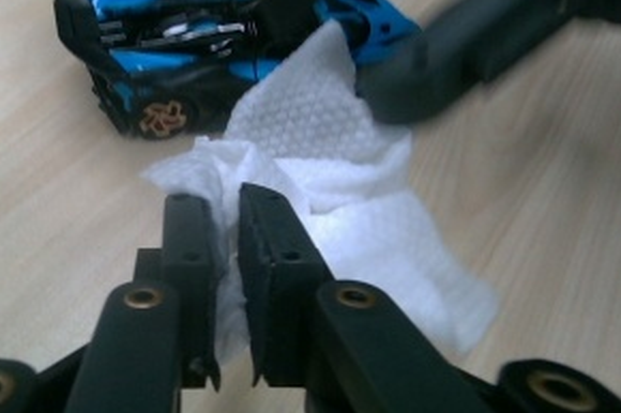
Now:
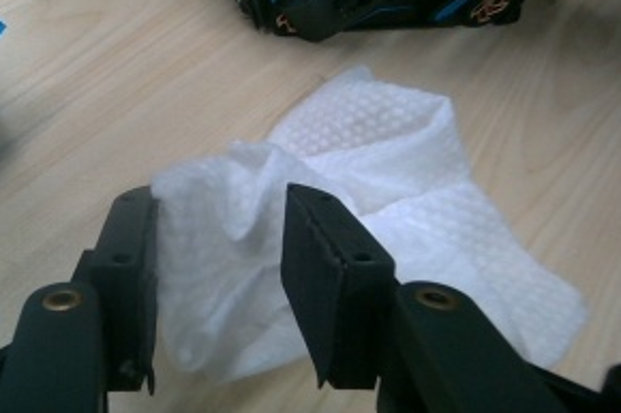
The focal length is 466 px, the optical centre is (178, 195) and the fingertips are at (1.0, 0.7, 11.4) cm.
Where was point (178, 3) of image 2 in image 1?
[31, 103]
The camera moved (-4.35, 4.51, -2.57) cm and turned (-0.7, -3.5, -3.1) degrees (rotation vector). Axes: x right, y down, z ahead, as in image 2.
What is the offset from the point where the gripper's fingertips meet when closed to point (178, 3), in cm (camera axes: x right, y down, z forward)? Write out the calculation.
In image 1: (31, 103)
Lens distortion: small
Corrected for the turn = (31, 103) rotated by (0.7, 3.5, 3.1) degrees = (67, 92)
Shift in x = 67 - 178 = -111 px
Pixels from centre = 67 - 178 = -111 px
Depth = (focal length · move right - pixels from centre · move ahead) / shift = (466 · (-4.35) - (-111) · (-2.57)) / (-111) = (-2027.1 - 285.27) / (-111) = -2312.37 / (-111) = 20.8 cm
Right of the camera = (x - centre x) · depth / focal length = (178 - 178) · 20.8 / 466 = 0.0 cm
Down from the camera = (y - centre y) · depth / focal length = (3 - 195) · 20.8 / 466 = -8.6 cm
From the fingertips = (right, down, depth) - fingertips = (0.0, -8.6, 20.8) - (1.0, 0.7, 11.4) = (-1.0, -9.3, 9.4) cm
Is that point where the fingertips would close? no
